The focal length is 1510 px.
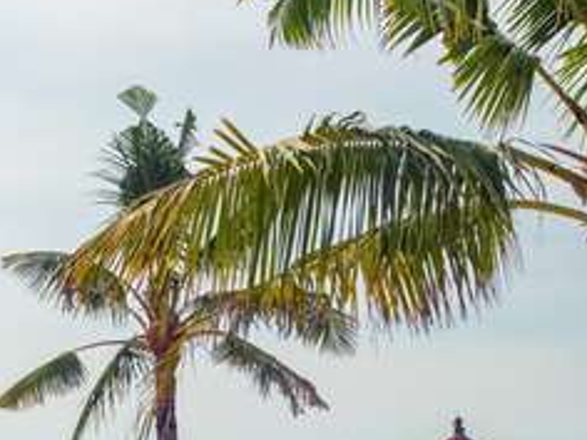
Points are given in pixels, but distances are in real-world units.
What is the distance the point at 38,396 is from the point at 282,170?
12.9 metres

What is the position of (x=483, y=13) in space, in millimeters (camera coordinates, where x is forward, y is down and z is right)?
(10368, -1395, 1285)

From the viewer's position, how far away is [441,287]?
10.0 meters

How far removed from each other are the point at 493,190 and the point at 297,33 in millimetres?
1706

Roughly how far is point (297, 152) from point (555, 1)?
2556 millimetres

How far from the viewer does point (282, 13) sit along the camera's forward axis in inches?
387

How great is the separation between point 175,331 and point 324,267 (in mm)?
10912

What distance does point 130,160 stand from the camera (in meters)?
21.0

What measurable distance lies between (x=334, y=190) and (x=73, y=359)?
12.4 meters

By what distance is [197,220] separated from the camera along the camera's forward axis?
30.7 feet

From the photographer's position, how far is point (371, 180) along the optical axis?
9396 mm

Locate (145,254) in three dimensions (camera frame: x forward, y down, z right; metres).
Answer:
(9.45, 0.22, -0.93)

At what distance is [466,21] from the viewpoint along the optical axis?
9902 mm

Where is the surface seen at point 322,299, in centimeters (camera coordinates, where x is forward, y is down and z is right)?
(999, 53, 19)

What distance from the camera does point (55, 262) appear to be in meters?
21.0

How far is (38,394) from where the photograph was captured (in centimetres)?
2135

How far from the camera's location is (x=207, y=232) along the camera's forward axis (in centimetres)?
938

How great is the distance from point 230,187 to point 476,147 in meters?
1.55
